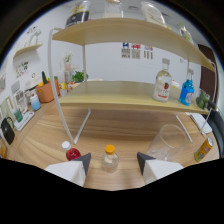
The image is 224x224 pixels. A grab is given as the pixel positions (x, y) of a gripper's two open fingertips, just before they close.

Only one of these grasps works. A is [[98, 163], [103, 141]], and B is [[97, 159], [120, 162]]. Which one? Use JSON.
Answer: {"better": "B", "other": "slips"}

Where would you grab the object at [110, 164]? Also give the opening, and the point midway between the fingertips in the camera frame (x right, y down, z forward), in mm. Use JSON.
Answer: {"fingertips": [[99, 164], [123, 152]], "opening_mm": 57, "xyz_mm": [0, 94, 161]}

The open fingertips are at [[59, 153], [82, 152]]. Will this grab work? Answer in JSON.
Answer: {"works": true}

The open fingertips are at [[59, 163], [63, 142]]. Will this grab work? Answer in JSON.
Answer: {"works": false, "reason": "slips"}

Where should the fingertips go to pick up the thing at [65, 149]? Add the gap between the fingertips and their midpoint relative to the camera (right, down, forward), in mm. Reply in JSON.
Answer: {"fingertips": [[63, 156], [77, 148]], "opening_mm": 40, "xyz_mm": [-93, 90, 166]}

